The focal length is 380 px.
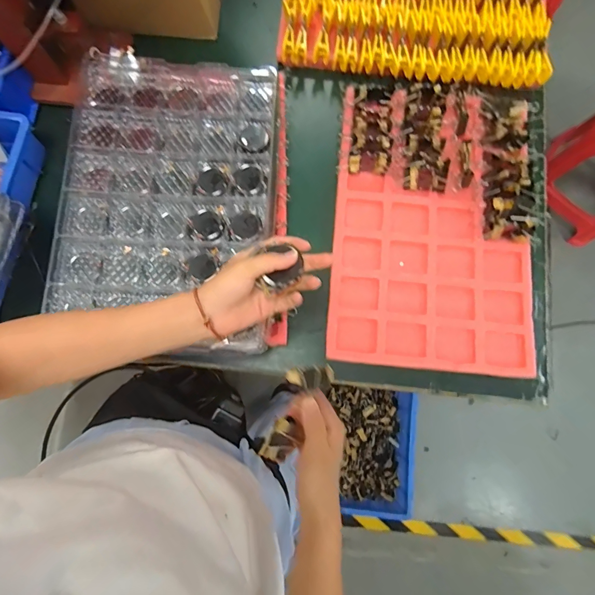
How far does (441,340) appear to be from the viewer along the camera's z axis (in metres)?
0.61

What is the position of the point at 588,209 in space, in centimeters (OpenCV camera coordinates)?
(112.0, -34.1, 146.1)

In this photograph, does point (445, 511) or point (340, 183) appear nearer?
point (340, 183)

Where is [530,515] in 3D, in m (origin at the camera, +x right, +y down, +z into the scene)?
(0.796, 0.747, 1.295)

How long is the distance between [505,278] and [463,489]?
110.8cm

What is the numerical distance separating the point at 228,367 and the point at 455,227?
44.8cm

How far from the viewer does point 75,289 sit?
0.53 meters

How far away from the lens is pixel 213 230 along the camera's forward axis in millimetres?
557

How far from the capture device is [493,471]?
4.547 ft

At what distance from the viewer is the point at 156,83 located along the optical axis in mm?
598

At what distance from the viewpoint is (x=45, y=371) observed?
1.114 ft

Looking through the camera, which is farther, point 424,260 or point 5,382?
point 424,260

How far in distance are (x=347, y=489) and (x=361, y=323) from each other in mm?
840

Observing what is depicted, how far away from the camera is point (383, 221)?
2.143 ft

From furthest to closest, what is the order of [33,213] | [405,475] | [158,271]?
1. [405,475]
2. [33,213]
3. [158,271]

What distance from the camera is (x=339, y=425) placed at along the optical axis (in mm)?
388

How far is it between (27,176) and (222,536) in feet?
2.19

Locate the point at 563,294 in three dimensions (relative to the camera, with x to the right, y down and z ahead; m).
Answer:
(1.191, -0.015, 1.699)

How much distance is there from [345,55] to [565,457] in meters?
1.49

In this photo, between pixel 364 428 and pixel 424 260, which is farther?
pixel 364 428

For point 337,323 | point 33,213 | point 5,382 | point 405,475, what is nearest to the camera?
point 5,382

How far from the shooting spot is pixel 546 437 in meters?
1.39

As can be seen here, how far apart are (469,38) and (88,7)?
676 mm
